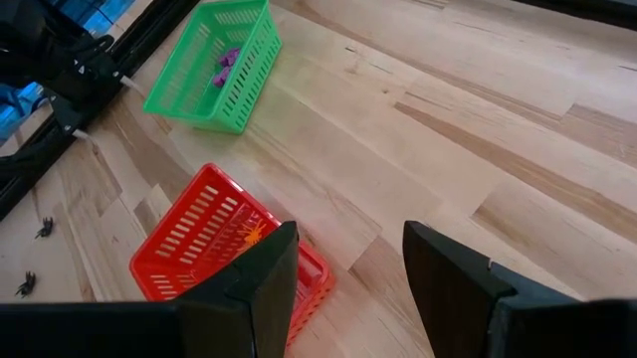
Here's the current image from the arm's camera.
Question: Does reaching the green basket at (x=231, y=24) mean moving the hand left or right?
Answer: The lateral correction needed for the green basket at (x=231, y=24) is to the left.

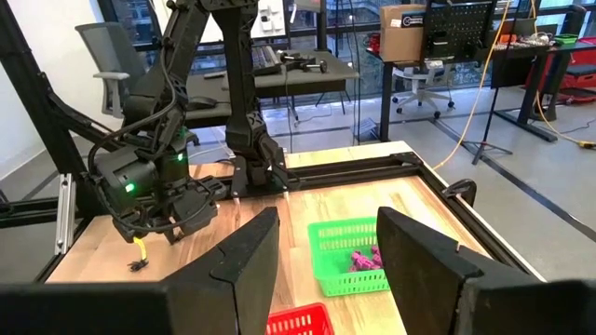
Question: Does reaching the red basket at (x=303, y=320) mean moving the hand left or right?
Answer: The lateral correction needed for the red basket at (x=303, y=320) is to the left.

